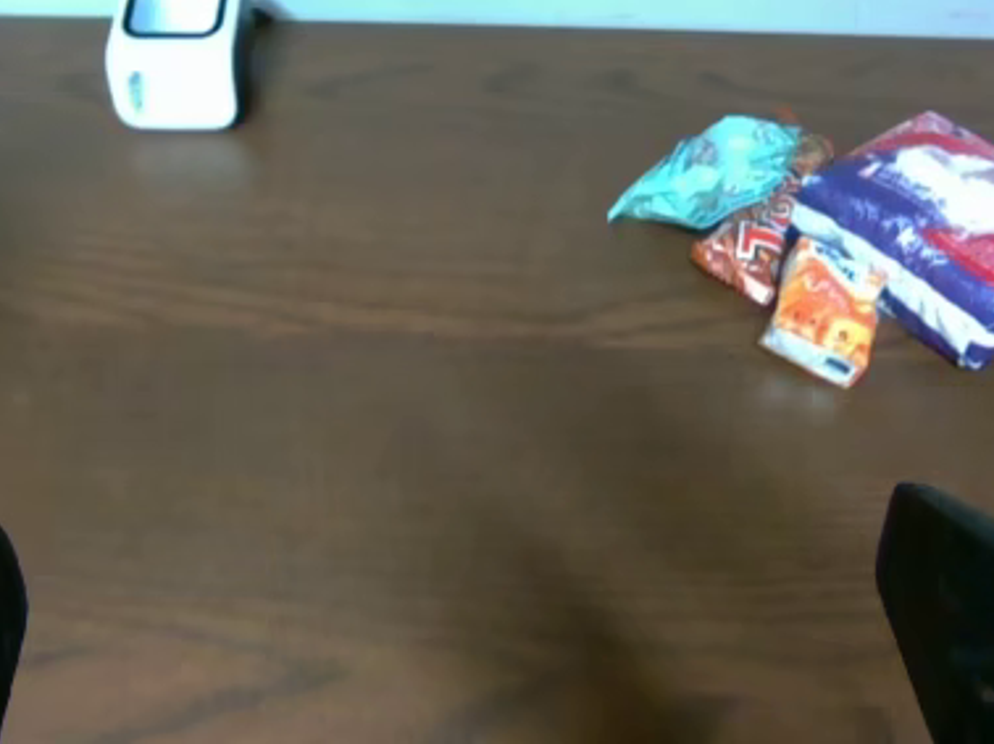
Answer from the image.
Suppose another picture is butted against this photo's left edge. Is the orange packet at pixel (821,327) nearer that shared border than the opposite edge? no
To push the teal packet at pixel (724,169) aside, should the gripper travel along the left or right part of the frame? right
